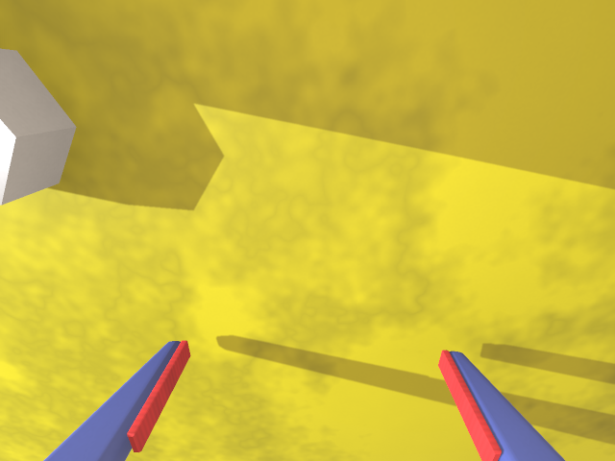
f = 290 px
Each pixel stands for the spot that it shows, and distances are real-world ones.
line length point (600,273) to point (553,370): 0.046 metres
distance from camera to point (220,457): 0.146 metres
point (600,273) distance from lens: 0.091 metres
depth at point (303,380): 0.118 metres
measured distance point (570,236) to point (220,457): 0.179 metres
